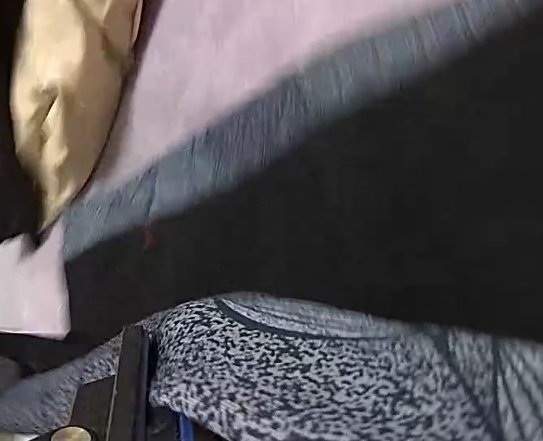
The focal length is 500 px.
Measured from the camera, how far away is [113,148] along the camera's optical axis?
41.8 cm

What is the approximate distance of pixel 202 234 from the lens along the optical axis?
1.042 ft

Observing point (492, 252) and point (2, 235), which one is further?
point (2, 235)

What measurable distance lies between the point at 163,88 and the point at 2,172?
0.170m

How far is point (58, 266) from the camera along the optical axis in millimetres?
449

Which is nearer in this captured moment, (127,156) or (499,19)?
(499,19)

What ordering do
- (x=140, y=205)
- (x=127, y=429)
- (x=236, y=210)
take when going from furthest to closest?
(x=140, y=205) > (x=236, y=210) > (x=127, y=429)

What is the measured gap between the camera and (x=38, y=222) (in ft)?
1.520

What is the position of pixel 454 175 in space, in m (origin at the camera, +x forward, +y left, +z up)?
(0.203, -0.079, 0.018)

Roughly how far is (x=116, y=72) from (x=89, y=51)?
32mm

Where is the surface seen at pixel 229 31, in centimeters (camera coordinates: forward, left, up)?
(32.9, 2.5, 13.0)

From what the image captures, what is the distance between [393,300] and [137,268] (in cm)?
21.0

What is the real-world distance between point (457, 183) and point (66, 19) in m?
0.311

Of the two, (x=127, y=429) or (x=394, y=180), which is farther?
(x=394, y=180)

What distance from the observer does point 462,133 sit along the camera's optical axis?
0.666 feet

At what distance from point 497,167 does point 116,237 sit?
0.292m

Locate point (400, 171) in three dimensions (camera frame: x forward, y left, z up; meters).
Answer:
(0.223, -0.059, 0.022)

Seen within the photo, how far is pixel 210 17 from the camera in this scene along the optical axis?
344 millimetres

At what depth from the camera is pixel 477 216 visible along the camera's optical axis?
7.67 inches

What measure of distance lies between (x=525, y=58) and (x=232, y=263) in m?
0.196

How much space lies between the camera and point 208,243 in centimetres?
31.3

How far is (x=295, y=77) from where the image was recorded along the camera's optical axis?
280 mm

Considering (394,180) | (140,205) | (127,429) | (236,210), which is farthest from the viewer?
(140,205)
